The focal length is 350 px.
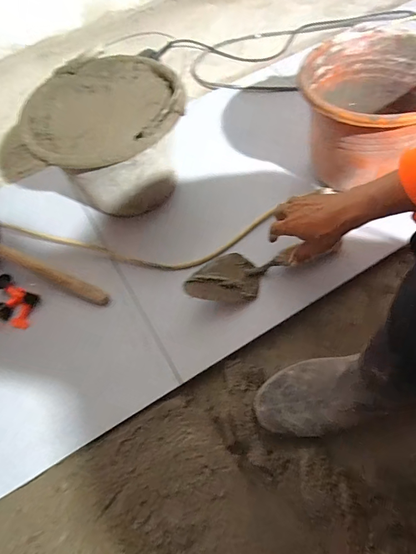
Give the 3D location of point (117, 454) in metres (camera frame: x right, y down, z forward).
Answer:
(-0.133, 0.262, 0.513)

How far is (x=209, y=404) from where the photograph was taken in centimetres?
54.6

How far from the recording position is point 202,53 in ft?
3.309

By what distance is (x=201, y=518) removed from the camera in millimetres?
469

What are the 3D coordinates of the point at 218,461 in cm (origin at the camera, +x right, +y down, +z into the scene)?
(1.5, 26.6, 50.0)

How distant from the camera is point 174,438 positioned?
519 mm

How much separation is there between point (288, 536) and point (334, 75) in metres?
0.778

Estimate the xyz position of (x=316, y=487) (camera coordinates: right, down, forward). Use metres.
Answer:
(0.146, 0.282, 0.464)

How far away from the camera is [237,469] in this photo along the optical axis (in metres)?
0.489

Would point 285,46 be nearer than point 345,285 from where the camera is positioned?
No

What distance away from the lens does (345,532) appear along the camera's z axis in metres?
0.449

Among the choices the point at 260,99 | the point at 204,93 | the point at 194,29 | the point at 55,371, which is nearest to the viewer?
the point at 55,371

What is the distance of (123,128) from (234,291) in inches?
12.56

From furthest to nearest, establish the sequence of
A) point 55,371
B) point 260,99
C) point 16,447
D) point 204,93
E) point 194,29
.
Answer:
point 194,29 → point 204,93 → point 260,99 → point 55,371 → point 16,447

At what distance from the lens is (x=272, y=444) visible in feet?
1.640

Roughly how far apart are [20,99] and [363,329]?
3.572 feet

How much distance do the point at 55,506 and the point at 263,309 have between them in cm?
42.5

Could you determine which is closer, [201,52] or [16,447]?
[16,447]

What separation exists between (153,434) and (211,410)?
9.4cm

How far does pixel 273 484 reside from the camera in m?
0.478

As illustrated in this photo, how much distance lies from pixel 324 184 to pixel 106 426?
0.590 m

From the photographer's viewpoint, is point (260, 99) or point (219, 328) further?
point (260, 99)

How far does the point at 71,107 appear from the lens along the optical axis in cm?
58.7
